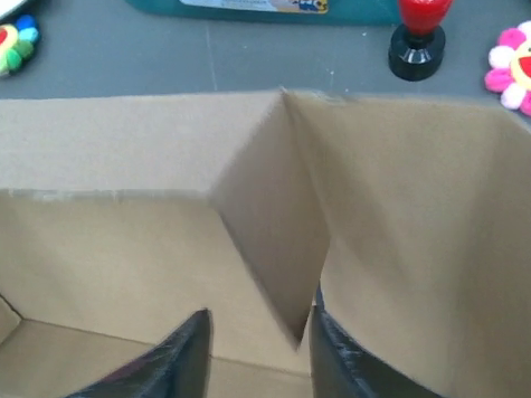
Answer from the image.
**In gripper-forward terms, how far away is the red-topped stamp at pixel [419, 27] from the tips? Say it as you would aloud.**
twenty-three centimetres

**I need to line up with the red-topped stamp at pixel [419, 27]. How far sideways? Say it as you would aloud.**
ten centimetres right

